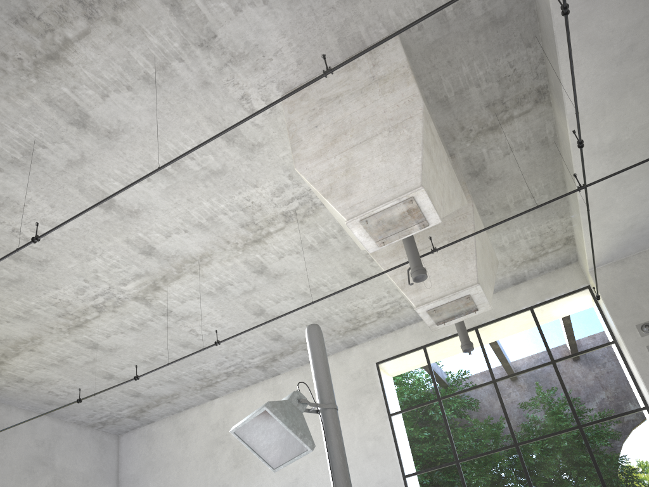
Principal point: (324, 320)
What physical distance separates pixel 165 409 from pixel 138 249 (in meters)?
8.43

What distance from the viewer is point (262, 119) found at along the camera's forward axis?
8893mm

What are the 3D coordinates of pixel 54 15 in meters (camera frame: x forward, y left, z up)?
(6.99, 3.39, 3.83)

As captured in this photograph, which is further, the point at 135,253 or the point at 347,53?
the point at 135,253

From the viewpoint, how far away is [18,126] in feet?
27.1

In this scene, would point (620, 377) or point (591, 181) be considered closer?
point (591, 181)

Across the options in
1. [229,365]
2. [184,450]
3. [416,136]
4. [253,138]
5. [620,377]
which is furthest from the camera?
[620,377]

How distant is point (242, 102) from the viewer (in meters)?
8.55

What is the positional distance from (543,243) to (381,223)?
7.82 metres

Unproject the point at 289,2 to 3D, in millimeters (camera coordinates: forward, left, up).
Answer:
(7350, 456, 4198)

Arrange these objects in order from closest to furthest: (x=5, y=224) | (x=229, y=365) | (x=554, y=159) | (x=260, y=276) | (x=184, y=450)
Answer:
(x=5, y=224)
(x=554, y=159)
(x=260, y=276)
(x=229, y=365)
(x=184, y=450)

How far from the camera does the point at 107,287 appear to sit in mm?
12005

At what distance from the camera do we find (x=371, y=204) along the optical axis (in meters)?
6.94

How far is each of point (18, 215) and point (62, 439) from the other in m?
9.66

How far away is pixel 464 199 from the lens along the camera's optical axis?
29.2 ft

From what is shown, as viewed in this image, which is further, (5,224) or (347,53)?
(5,224)

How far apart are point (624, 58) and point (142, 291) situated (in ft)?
32.6

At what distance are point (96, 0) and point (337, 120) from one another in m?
3.36

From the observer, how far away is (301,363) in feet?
55.3

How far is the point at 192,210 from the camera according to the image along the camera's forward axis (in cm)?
1041

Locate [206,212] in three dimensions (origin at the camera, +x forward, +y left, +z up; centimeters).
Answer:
(1052, 222, 204)

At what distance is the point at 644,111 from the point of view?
29.9ft

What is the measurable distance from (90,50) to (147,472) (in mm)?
14001
